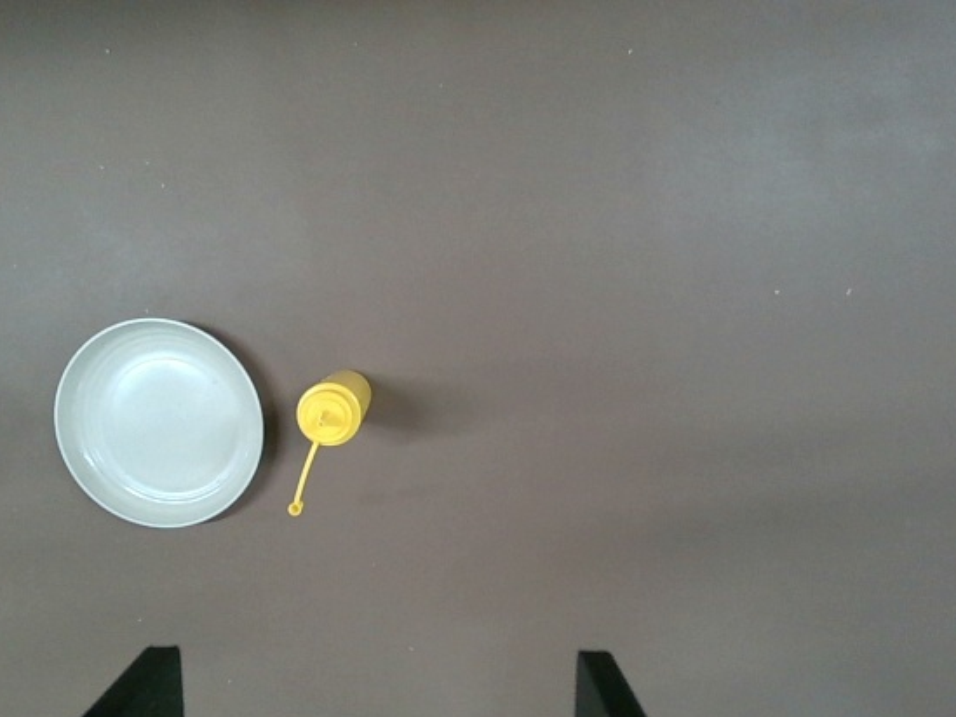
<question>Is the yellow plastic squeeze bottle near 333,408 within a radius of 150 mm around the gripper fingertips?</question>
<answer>no</answer>
